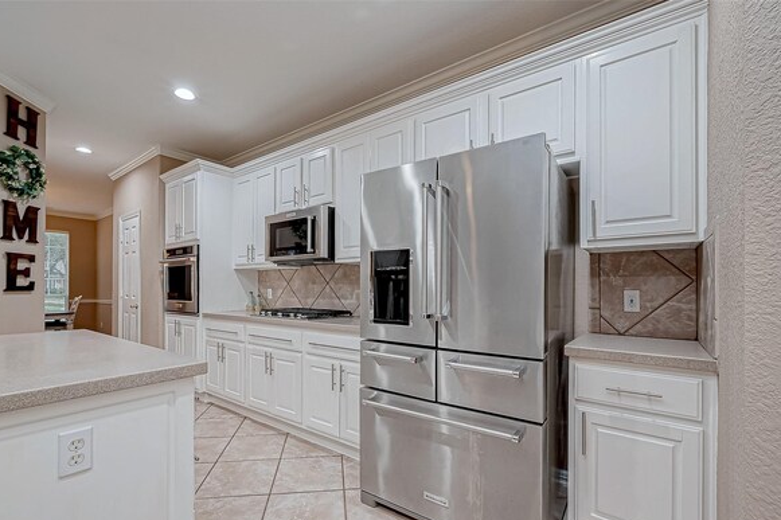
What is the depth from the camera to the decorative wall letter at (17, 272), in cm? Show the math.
Opposite edges: (19, 253), (19, 292)
Actual span across the line of sight ≈ 33.0 cm
Apparent span = 292 − 253 = 39 px
Focal length ≈ 380 px
Distance = focal length × actual span ÷ apparent span = 380 × 33.0 ÷ 39 = 321.5 cm
